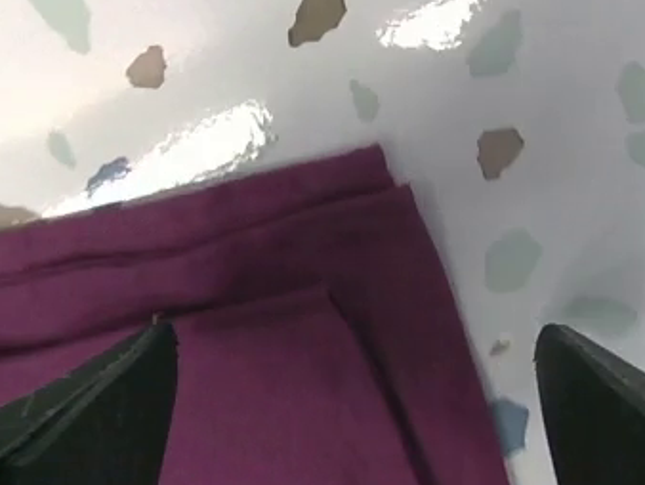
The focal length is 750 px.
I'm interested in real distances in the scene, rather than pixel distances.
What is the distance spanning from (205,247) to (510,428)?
0.263 feet

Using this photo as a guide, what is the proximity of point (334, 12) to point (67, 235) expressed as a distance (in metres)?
0.080

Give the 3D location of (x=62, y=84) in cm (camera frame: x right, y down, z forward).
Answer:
(-5.6, -3.4, 16.4)

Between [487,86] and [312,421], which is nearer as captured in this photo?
[487,86]

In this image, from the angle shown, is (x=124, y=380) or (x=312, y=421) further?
(x=312, y=421)

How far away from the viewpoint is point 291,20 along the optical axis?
0.489ft

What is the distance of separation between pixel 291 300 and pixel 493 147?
0.056 m

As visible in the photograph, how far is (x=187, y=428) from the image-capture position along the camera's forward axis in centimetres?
18.7

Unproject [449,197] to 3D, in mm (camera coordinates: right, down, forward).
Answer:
(26, -9, 153)

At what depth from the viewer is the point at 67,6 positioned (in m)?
0.159

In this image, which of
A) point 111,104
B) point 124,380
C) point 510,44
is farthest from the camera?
point 111,104

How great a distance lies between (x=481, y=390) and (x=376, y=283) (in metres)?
0.034

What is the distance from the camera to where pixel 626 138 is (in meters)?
0.142

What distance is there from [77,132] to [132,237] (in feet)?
0.085

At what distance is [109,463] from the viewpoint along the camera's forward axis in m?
0.111

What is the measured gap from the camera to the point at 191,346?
0.587 ft

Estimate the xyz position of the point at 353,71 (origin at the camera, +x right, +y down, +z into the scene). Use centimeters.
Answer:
(0.6, -3.4, 15.0)

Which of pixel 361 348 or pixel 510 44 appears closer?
pixel 510 44

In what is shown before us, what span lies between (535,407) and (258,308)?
66mm

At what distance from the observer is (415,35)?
0.144m

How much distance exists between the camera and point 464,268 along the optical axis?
0.517 feet

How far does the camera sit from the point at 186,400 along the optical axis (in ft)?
0.606

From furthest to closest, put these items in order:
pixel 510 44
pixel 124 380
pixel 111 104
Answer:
1. pixel 111 104
2. pixel 510 44
3. pixel 124 380
